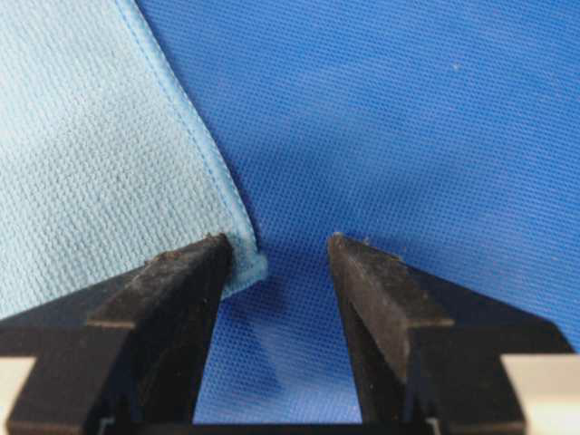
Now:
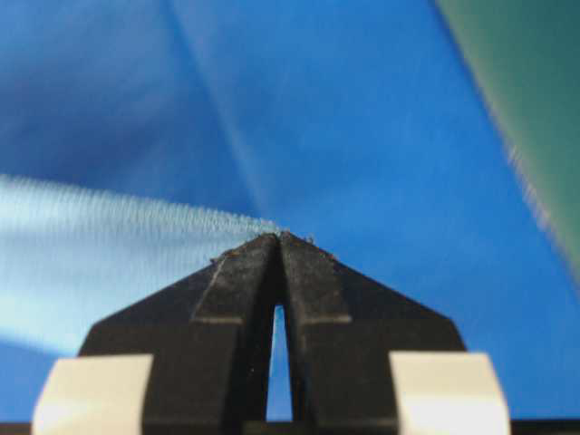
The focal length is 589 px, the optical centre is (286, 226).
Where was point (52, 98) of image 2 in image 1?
out of view
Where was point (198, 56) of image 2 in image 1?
out of view
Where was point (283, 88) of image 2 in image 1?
out of view
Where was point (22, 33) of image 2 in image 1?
out of view
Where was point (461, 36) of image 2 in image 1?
out of view
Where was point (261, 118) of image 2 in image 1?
out of view
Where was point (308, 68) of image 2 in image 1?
out of view
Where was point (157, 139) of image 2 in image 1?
out of view
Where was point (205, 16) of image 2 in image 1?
out of view
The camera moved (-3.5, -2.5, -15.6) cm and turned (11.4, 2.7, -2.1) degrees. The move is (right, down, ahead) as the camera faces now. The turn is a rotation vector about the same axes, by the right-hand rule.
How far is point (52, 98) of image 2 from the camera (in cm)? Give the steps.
Match in image 1: out of view, so can't triangulate
Estimated depth ≈ 33.7 cm
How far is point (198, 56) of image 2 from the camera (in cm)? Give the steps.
Match in image 1: out of view, so can't triangulate
Estimated depth ≈ 35.3 cm
